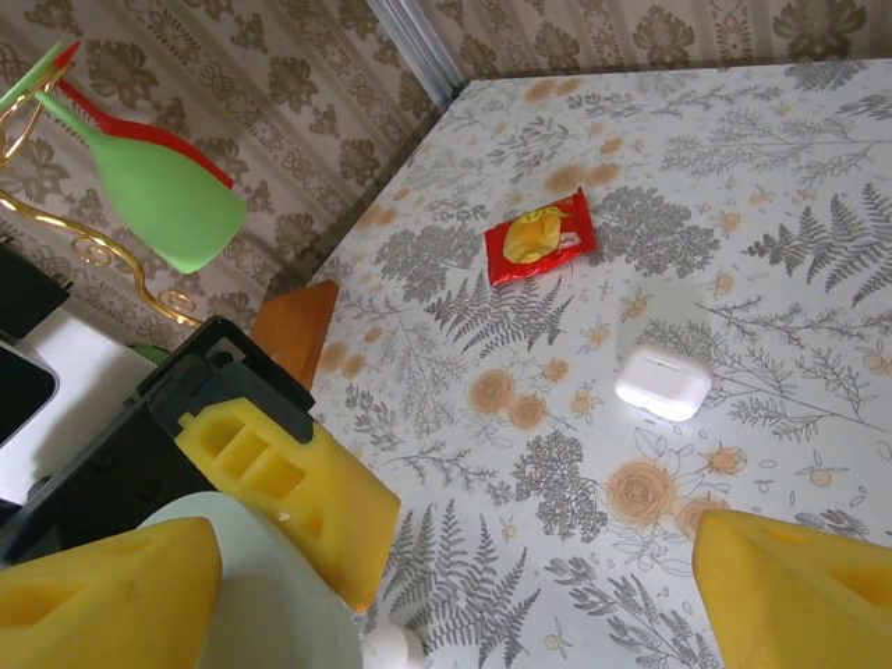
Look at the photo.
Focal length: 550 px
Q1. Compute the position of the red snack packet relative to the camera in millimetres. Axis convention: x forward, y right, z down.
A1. (493, 83, -90)

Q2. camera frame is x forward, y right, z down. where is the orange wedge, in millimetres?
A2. (630, -173, -7)

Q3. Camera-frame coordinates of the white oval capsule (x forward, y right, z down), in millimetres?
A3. (350, 139, 33)

